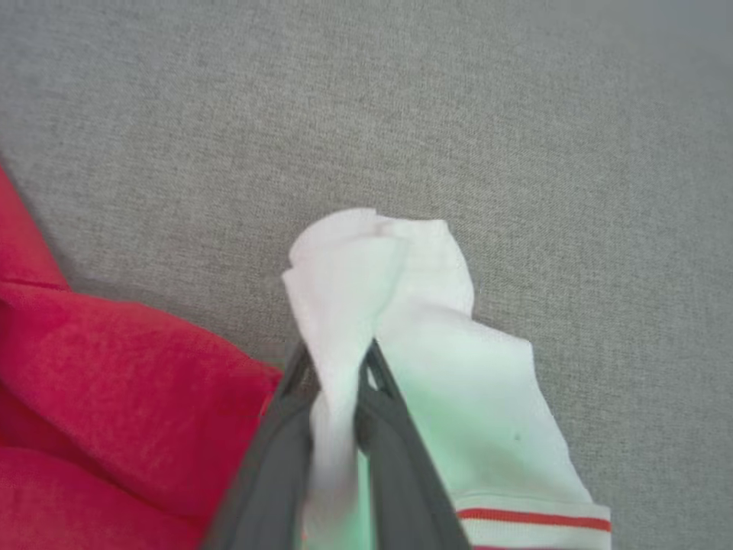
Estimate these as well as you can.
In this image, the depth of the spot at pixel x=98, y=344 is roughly 100 mm.
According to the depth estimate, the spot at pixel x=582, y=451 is 152 mm from the camera.
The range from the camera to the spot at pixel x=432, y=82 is 175 mm.
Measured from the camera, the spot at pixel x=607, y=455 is 155 mm away.
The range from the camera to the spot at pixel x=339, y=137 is 153 mm.
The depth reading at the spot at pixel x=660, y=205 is 199 mm.
